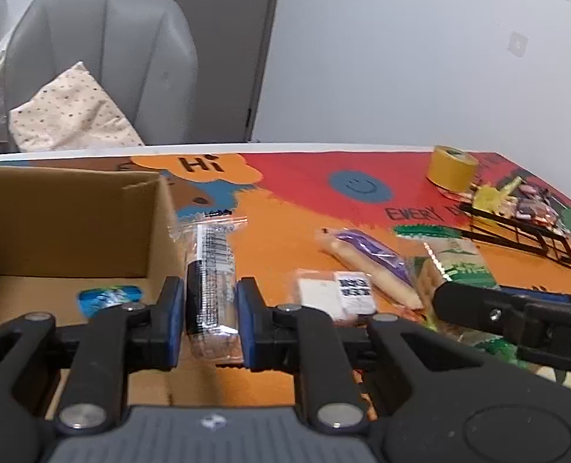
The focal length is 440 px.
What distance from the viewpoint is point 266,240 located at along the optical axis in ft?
1.486

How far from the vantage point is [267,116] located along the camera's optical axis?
6.984 ft

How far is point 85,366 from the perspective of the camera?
7.3 centimetres

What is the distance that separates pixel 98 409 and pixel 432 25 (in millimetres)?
1335

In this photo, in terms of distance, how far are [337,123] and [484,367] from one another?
1617mm

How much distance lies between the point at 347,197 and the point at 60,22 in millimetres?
821

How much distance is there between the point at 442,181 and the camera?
0.674 meters

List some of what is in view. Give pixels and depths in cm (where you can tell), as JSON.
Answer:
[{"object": "barcode", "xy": [214, 262], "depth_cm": 15.5}, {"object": "yellow tape roll", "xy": [452, 167], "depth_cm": 66.0}, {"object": "blue packet", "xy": [111, 298]}, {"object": "purple-wrapped roll", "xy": [373, 262], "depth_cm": 41.9}, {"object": "white-and-black packet", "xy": [337, 291], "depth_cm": 36.4}, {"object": "grey chair", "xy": [105, 67], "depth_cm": 97.8}]

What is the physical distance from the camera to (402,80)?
1.301 metres

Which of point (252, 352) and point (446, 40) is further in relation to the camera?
point (446, 40)

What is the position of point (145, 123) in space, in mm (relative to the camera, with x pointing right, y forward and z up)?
(-343, 1024, 265)

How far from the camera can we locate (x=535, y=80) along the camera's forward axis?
887mm

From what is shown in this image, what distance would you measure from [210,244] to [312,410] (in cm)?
10.1

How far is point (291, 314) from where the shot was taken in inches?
4.39

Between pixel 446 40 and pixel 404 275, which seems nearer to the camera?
pixel 404 275

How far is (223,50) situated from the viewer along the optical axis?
6.476 ft

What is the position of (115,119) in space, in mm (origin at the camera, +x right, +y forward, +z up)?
(-401, 969, 266)

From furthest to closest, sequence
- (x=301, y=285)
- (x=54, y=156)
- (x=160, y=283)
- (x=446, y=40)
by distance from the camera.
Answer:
(x=446, y=40)
(x=54, y=156)
(x=301, y=285)
(x=160, y=283)
